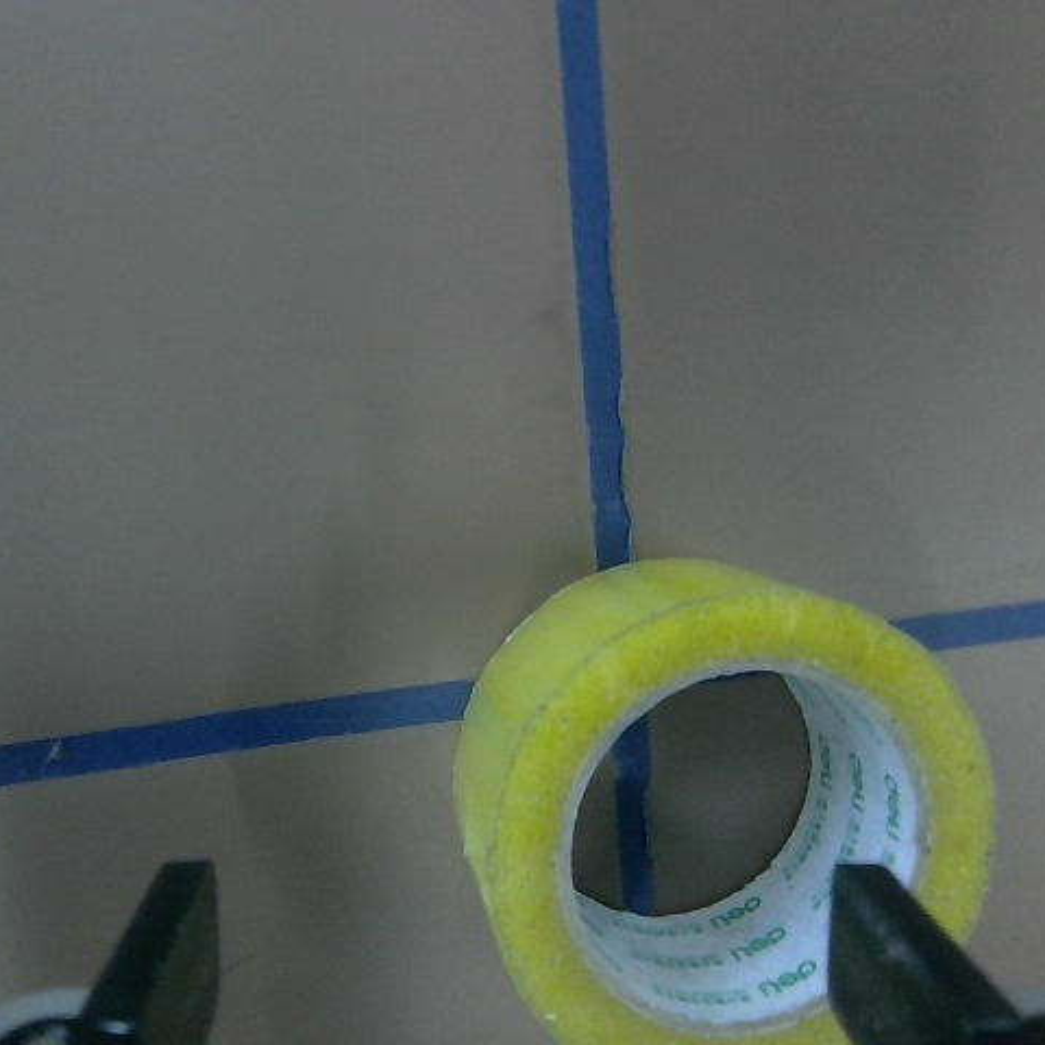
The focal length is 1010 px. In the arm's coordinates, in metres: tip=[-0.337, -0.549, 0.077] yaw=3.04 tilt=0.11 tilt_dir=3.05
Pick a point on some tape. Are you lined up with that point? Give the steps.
Tape: at (898, 795)
Going straight down, the gripper lands at: (470, 778)
Offset right in the picture: about 0.091 m
Offset up in the picture: about -0.007 m
Picture right, in the arm's axes = (cos(yaw), sin(yaw)) = (cos(3.04), sin(3.04)) = (-0.995, 0.101)
Picture up, in the arm's axes = (-sin(yaw), cos(yaw)) = (-0.101, -0.995)
Move = offset right * picture right + offset up * picture up = 0.091 * (-0.995, 0.101) + (-0.007) * (-0.101, -0.995) = (-0.090, 0.016) m
Target = tip + move = (-0.337, -0.549) + (-0.090, 0.016) = (-0.427, -0.533) m
Length of the move = sqrt((-0.090)^2 + 0.016^2) = 0.091 m
Lined up (within 0.02 m)? 0.091 >= 0.02, so no
